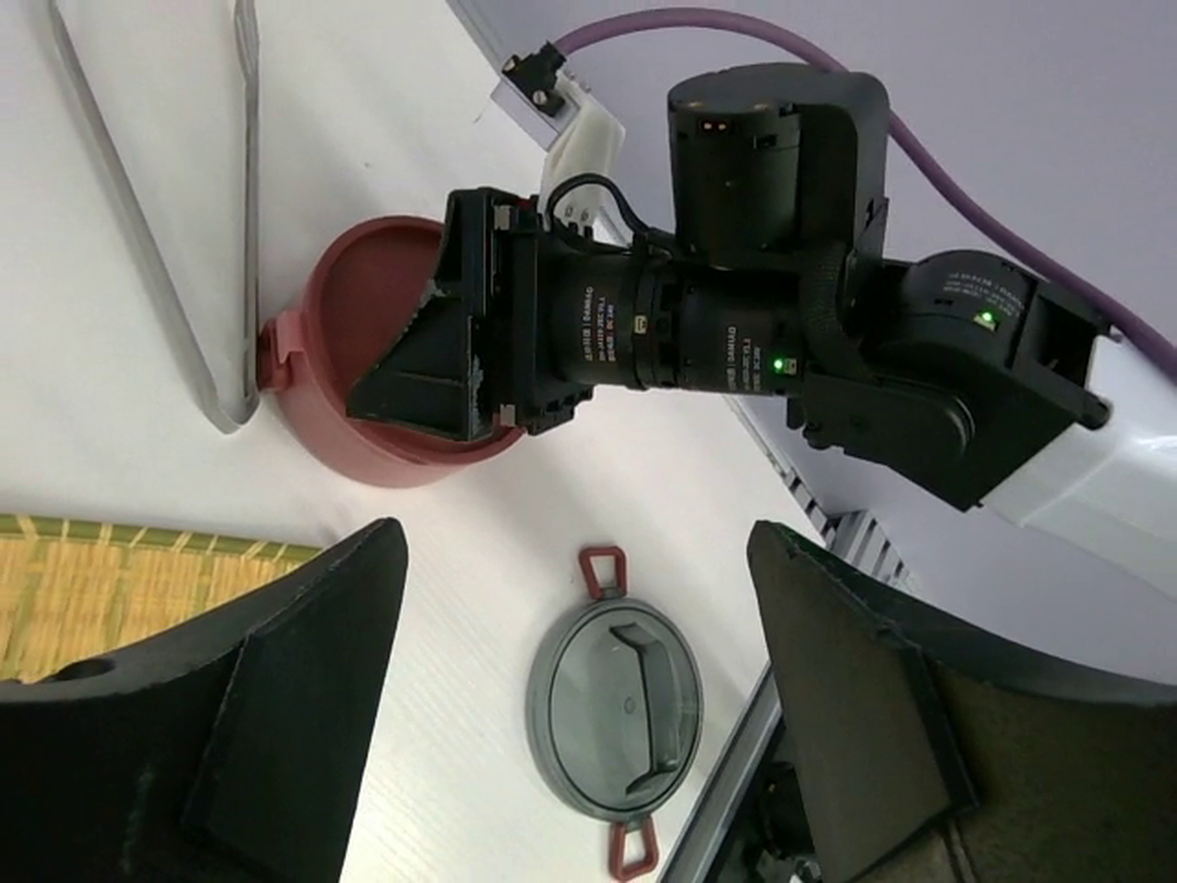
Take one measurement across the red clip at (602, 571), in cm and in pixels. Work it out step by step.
Actual size ≈ 3.6 cm
Edges: (602, 547), (602, 598)
Apparent size = 598 − 547 = 51 px
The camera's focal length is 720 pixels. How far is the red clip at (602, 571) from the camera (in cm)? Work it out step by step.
Depth = focal length × actual size ÷ apparent size = 720 × 3.6 ÷ 51 = 50.8 cm
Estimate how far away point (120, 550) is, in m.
0.334
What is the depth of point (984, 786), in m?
0.064
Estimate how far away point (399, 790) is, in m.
0.394
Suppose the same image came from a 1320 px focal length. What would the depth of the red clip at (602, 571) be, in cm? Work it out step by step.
Depth = focal length × actual size ÷ apparent size = 1320 × 3.6 ÷ 51 = 93.2 cm
